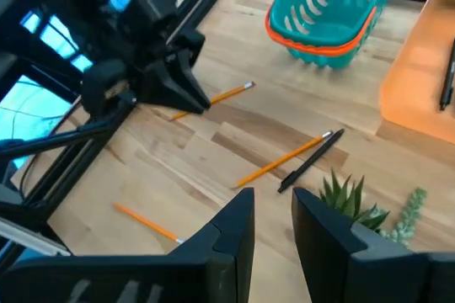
1. Are you pointing at the thin orange wooden pencil at x=249, y=84 closely enough that the miss is under 1.2 inches? Return a boolean.
true
2. Distance from the end of the fingers to the black pen at x=298, y=172, please. Reply in plain English.
Close to 12.9 inches.
3. From the jaws, how far left or right is the orange tray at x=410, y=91? Reply in plain English.
Best guess: 9.6 inches right.
4. How far in front of the end effector tip, along its axis, is the thin orange wooden pencil at x=249, y=84? Reply in plain English.
About 17.6 inches along the axis.
5. I need the approach-axis distance from the fingertips to the orange tray. Reply in plain English.
13.4 inches or so.
